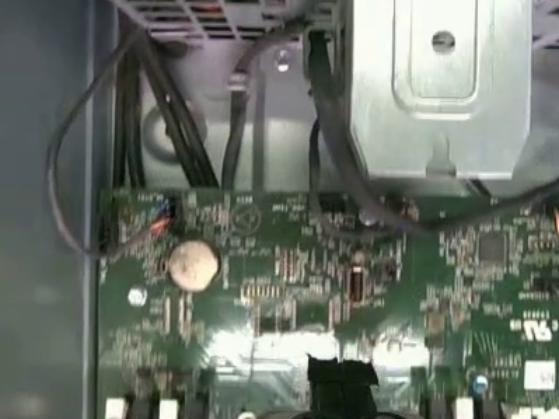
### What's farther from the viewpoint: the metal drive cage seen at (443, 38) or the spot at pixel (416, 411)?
the spot at pixel (416, 411)

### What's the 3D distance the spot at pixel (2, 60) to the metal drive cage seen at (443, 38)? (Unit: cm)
12.4cm

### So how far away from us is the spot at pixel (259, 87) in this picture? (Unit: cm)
24.1cm

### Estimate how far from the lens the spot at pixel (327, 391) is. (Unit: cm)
13.9cm

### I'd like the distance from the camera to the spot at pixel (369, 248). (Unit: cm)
23.0cm

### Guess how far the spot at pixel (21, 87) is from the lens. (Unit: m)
0.170m

